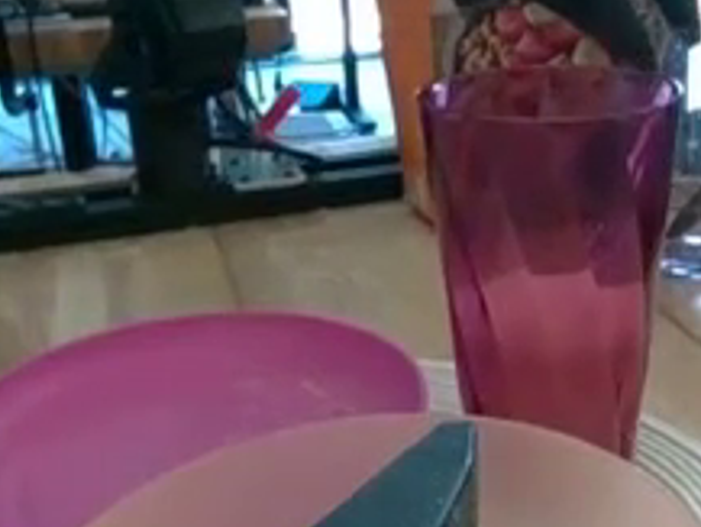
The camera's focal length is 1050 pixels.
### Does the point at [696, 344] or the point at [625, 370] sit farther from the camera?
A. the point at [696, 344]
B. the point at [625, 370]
A. the point at [696, 344]

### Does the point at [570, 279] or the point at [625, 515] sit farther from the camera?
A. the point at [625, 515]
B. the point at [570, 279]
B. the point at [570, 279]

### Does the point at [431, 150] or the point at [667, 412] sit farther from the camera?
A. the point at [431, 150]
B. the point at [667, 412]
B. the point at [667, 412]

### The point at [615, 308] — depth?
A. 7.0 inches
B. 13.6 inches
B. 13.6 inches

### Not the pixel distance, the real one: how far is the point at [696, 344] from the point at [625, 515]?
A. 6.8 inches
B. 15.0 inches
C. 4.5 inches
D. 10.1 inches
D. 10.1 inches

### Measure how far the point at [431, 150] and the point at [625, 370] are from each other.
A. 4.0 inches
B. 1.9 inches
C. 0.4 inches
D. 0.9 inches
A. 4.0 inches

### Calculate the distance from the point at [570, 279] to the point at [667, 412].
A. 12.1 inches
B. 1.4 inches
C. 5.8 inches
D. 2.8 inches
C. 5.8 inches

